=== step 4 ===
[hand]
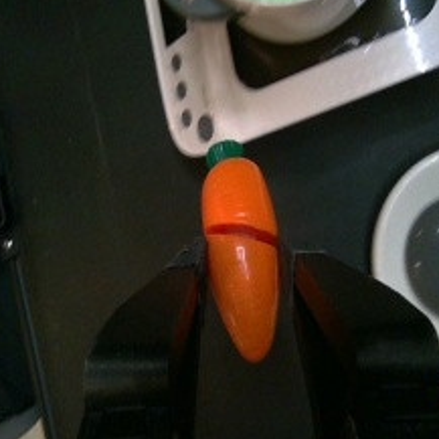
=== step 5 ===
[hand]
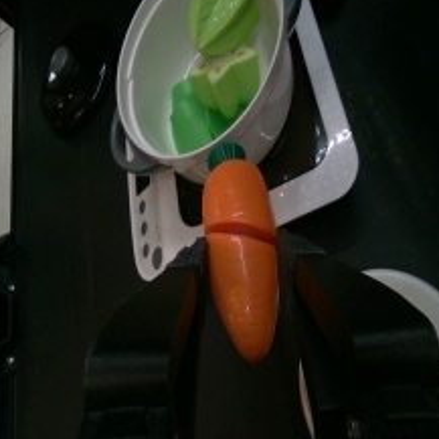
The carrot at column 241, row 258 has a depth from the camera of 12.8 cm.
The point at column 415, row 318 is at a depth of 7.5 cm.
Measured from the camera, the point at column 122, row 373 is 7.2 cm away.
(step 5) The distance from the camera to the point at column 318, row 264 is 10.7 cm.
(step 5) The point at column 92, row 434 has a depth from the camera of 6.9 cm.
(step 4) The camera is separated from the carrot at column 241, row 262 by 12.6 cm.
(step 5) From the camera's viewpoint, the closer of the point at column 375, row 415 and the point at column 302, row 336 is the point at column 375, row 415.
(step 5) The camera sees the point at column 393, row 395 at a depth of 7.1 cm.
